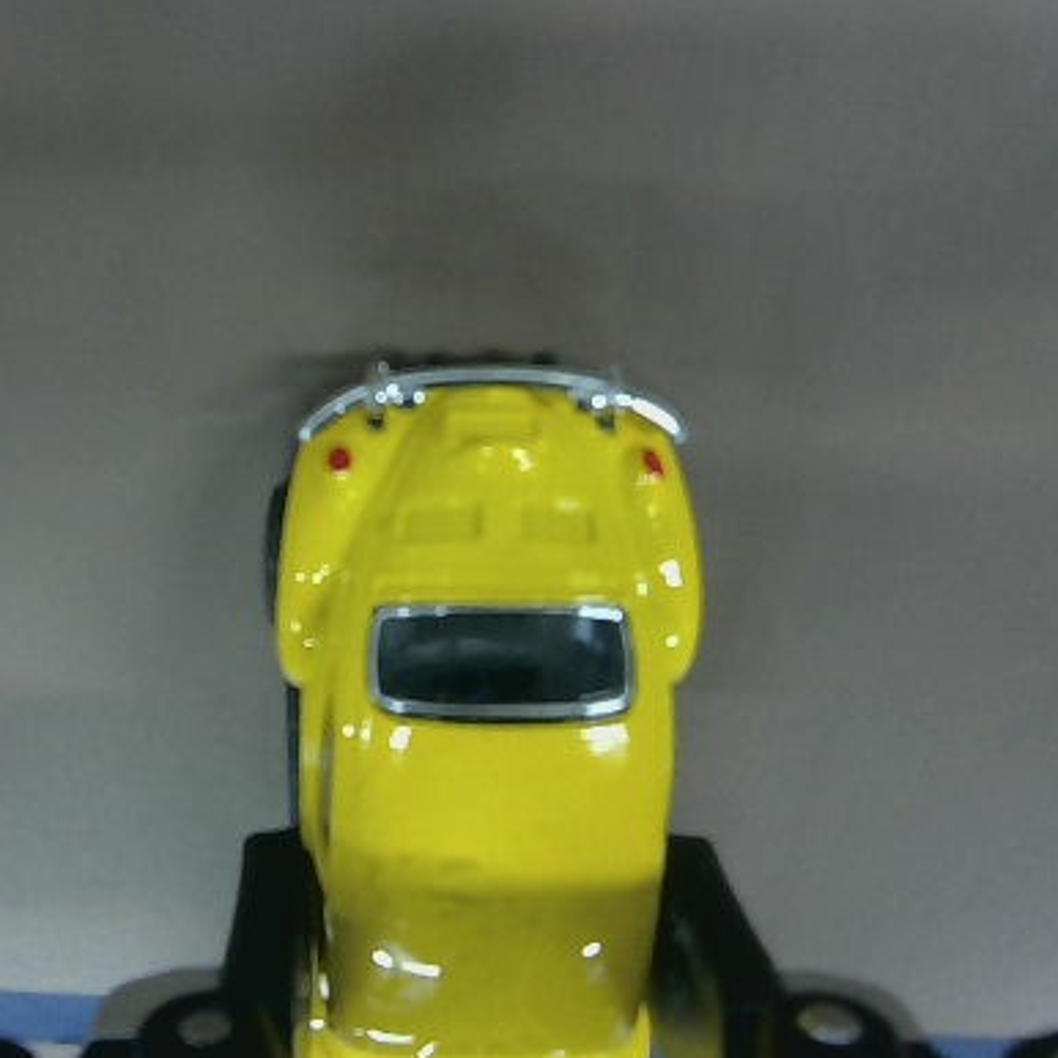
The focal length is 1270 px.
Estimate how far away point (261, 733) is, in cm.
17.0
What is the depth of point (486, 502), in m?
0.132
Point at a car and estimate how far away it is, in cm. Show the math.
Location: (486, 574)
Endpoints: (296, 741), (671, 732)
Span in the image = sqrt((671 - 296)^2 + (741 - 732)^2) = 375 px
Physical span: about 4.0 cm
Distance from the camera = focal length * physical span / span in the image = 1270 * 4.0 / 375 = 13.5 cm
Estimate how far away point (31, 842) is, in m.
0.179
